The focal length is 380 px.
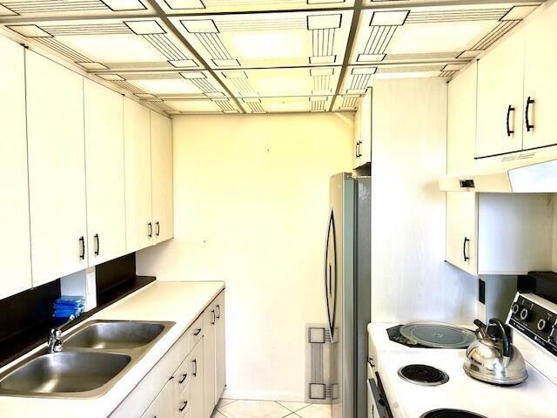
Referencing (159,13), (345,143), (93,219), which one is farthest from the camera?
(345,143)

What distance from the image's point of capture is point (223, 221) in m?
3.27

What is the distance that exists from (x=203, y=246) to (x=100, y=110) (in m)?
1.47

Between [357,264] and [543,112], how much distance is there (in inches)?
50.4

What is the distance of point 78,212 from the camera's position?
6.41ft

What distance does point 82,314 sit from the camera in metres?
2.27

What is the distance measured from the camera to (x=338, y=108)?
3057mm

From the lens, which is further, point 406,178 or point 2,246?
point 406,178

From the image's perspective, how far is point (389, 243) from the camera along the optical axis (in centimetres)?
230

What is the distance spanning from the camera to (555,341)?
4.90ft

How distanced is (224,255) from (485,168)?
2.19 meters

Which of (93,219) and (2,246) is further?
(93,219)

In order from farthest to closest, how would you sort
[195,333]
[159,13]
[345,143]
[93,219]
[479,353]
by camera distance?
[345,143], [195,333], [93,219], [479,353], [159,13]

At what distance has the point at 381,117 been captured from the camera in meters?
2.29

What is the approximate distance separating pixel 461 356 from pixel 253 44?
1.75m

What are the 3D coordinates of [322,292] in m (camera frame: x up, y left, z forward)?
(-0.69, -0.37, 3.21)

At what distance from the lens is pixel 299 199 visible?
321 cm

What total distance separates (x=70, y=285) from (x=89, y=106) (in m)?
1.06

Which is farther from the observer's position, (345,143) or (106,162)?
(345,143)

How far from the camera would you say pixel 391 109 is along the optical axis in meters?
2.28

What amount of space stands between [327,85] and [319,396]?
98.2 inches

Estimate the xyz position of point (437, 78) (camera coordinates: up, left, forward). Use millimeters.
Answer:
(757, -924, 2240)

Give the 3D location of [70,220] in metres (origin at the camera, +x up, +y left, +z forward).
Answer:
(-0.06, 1.02, 1.88)
